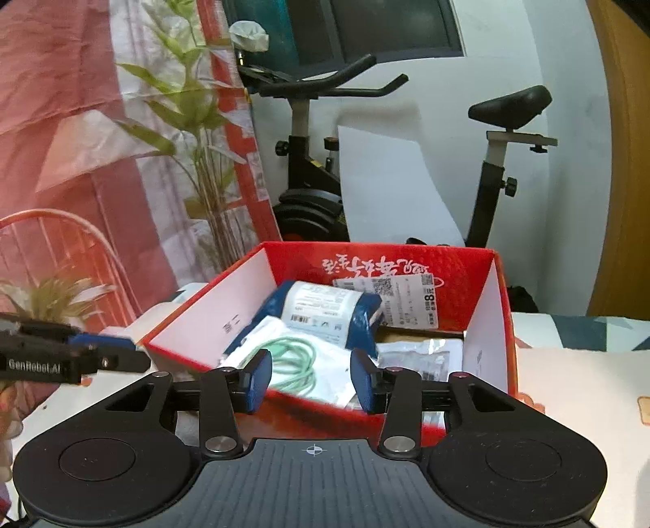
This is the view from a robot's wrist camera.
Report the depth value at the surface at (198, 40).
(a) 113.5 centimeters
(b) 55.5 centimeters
b
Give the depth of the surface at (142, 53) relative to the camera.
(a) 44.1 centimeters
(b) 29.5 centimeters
a
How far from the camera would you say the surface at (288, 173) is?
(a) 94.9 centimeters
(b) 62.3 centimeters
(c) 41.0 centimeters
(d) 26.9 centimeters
a
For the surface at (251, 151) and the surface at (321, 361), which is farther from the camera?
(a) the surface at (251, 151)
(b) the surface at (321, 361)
a
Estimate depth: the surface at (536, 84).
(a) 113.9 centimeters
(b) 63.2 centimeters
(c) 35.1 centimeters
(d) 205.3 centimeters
b
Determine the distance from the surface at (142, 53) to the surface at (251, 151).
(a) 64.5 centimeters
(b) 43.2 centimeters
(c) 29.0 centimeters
b
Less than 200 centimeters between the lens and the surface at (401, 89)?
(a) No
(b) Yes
b
